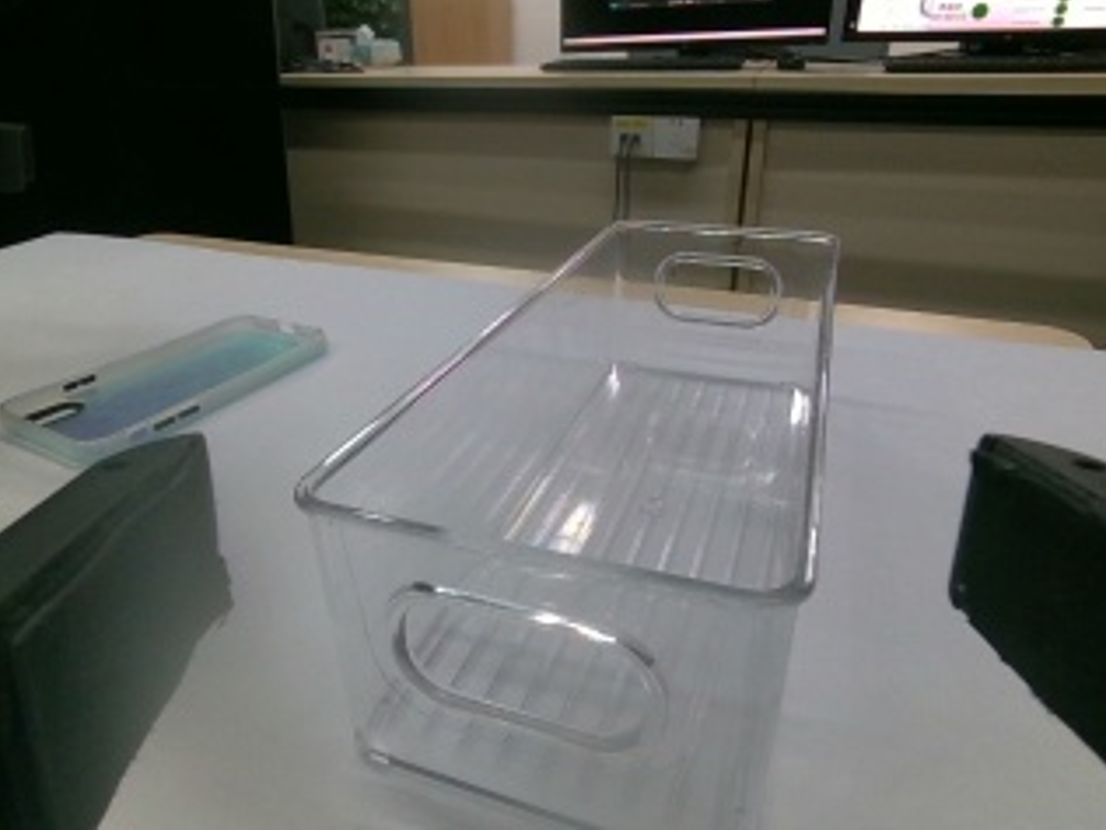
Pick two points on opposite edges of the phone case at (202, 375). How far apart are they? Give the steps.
Physical span ≈ 15.4 cm
Edge pixels: (17, 442), (320, 333)
Span in pixels = √((320 - 17)² + (442 - 333)²) = 322 px
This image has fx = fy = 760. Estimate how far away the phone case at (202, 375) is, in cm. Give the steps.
Depth = focal length · physical span / span in pixels = 760 · 15.4 / 322 = 36.3 cm
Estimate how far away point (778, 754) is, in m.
0.181
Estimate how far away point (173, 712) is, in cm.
19.7
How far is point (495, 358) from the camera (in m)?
0.236
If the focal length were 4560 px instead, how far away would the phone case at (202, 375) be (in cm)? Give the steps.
Depth = focal length · physical span / span in pixels = 4560 · 15.4 / 322 = 218.1 cm
